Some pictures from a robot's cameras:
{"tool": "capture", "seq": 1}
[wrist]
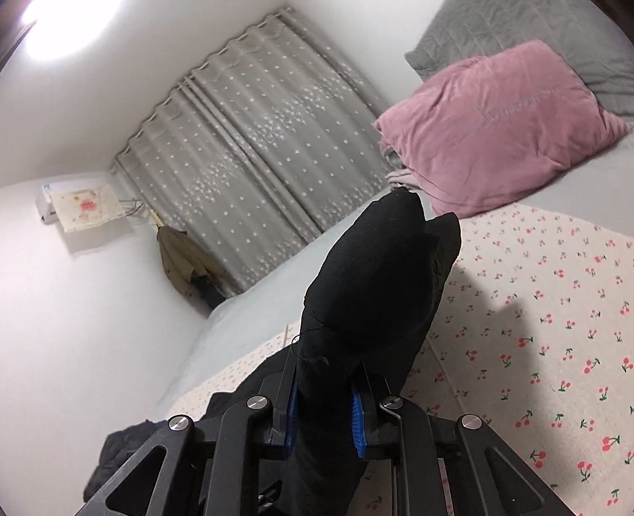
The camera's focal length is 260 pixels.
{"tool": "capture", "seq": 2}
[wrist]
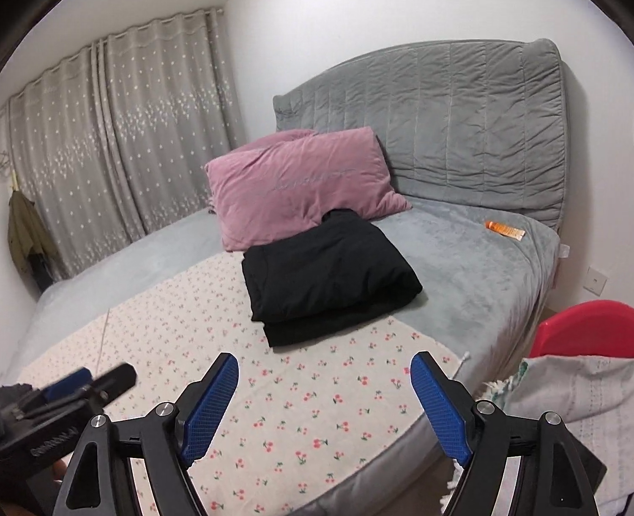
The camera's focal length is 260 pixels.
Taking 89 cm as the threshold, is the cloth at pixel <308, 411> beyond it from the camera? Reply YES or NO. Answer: NO.
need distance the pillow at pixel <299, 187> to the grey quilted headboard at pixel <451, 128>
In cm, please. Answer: 72.7
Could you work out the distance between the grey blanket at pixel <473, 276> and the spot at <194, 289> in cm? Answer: 87.9
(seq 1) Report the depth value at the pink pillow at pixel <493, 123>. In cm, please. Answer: 41.4
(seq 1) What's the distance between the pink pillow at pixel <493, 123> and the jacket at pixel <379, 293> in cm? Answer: 58.4
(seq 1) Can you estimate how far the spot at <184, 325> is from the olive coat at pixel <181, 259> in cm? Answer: 59.0
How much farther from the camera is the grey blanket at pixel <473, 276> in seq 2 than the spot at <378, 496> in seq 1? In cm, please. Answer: 48.2
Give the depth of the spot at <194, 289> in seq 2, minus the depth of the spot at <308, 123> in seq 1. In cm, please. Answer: -150.3
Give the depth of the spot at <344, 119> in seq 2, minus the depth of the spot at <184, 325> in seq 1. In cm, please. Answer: -53.9
